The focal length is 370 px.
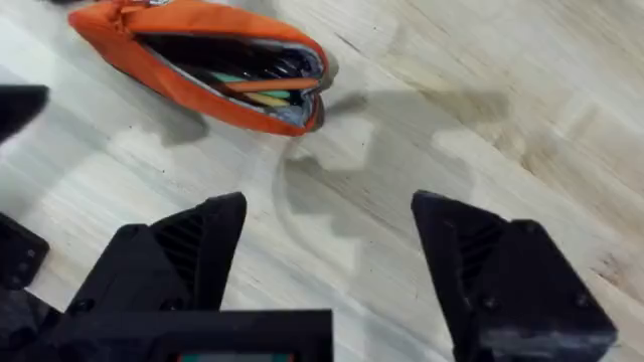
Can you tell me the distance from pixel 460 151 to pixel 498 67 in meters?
0.090

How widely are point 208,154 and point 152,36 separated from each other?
140 millimetres

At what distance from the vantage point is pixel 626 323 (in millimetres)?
408

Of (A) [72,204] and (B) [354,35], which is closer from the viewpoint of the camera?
(B) [354,35]

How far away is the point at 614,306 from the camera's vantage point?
0.405 meters

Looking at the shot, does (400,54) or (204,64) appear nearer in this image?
(204,64)

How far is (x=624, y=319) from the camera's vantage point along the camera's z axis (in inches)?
16.02

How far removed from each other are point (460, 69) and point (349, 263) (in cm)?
23.7

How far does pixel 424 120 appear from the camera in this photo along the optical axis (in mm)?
381

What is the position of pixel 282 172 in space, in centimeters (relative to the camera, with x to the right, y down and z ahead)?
(-4.8, -0.4, 40.0)

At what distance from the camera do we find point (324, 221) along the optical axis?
1.336ft

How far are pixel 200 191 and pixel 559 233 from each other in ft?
1.292

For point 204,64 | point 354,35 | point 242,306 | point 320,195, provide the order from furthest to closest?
point 242,306 → point 320,195 → point 354,35 → point 204,64

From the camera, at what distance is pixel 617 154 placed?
37.6cm

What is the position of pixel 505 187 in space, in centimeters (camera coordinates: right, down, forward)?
(19.0, 1.2, 38.9)

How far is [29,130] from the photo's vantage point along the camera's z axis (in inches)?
16.05

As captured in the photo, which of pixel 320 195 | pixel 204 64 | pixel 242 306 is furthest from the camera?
pixel 242 306

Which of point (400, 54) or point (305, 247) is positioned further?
point (305, 247)

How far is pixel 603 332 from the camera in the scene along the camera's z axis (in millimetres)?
96

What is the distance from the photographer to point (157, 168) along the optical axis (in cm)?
40.7

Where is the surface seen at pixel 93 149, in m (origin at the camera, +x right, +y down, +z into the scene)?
(-0.258, -0.029, 0.408)

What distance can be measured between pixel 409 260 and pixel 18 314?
0.475 metres

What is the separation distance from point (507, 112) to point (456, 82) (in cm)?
6.1
